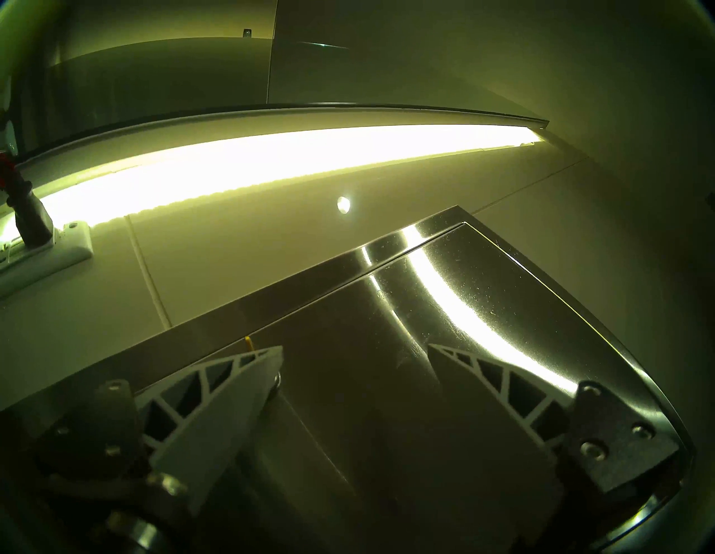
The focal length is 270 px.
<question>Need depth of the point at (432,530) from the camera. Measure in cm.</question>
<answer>10.2 cm</answer>
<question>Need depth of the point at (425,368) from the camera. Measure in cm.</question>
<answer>15.9 cm</answer>
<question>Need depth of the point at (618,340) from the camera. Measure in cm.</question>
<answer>22.0 cm</answer>
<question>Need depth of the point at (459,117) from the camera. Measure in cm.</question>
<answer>46.9 cm</answer>
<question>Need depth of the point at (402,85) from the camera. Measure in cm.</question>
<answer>47.8 cm</answer>
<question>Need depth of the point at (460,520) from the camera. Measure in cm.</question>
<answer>10.6 cm</answer>
